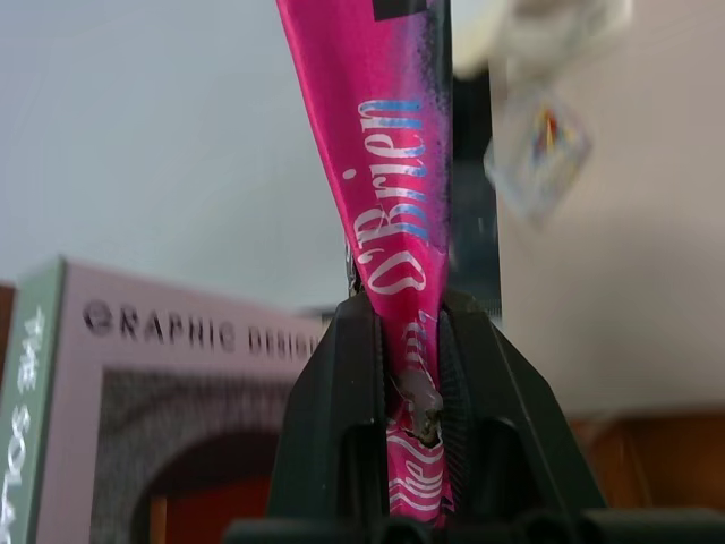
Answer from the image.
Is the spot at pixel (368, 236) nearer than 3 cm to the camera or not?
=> no
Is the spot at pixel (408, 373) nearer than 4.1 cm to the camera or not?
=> no
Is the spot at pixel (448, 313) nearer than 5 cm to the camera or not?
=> no
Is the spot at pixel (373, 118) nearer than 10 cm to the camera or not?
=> yes
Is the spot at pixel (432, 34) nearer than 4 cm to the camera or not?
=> no
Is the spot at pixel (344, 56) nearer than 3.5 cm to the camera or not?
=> no
